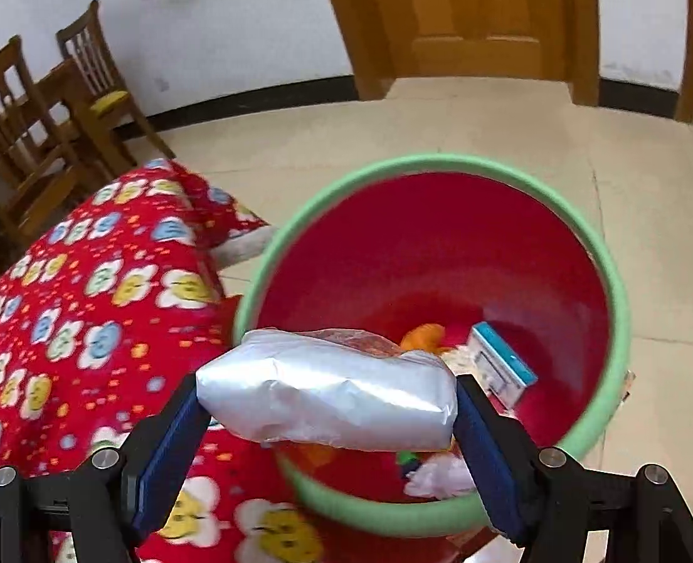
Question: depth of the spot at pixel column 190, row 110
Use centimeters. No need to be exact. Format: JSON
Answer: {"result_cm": 187}

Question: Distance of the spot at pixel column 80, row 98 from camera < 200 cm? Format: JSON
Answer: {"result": true}

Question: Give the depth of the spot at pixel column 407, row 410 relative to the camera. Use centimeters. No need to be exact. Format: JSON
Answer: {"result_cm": 9}

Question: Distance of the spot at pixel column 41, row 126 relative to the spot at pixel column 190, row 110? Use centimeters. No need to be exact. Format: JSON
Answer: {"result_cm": 102}

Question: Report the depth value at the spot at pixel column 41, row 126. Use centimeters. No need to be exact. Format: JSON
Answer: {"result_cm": 96}

